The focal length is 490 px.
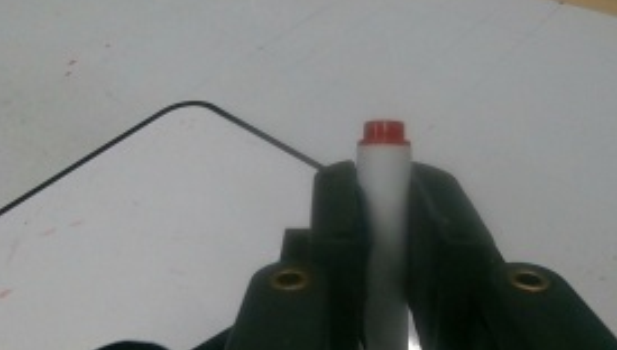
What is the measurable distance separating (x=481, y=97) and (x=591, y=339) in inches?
7.91

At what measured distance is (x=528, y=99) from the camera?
0.238 m

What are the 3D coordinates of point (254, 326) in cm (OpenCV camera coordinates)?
(-0.7, 2.0, 6.4)

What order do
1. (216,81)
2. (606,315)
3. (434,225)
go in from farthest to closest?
(216,81)
(606,315)
(434,225)

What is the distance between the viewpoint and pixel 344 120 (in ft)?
0.788

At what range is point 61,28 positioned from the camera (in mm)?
333

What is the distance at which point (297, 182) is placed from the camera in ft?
0.683

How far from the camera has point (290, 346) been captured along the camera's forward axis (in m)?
0.060

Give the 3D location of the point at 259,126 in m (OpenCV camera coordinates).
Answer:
(-0.024, -0.023, 0.242)

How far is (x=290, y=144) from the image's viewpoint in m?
0.230

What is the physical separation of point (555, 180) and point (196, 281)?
0.493ft

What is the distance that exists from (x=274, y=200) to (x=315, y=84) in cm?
8.8

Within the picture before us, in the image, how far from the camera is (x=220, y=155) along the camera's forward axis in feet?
0.740

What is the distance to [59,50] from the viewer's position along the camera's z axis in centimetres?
31.2

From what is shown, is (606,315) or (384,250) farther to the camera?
(606,315)

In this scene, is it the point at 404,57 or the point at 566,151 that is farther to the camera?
the point at 404,57

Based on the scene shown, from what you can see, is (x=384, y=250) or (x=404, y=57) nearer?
(x=384, y=250)

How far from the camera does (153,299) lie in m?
0.174

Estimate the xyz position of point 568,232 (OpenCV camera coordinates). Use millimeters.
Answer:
(100, 22, 180)

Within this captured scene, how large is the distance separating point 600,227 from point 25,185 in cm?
24.6

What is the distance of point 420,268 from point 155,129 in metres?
0.186

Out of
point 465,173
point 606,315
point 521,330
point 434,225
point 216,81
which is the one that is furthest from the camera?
point 216,81

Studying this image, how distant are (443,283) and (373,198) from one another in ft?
0.082
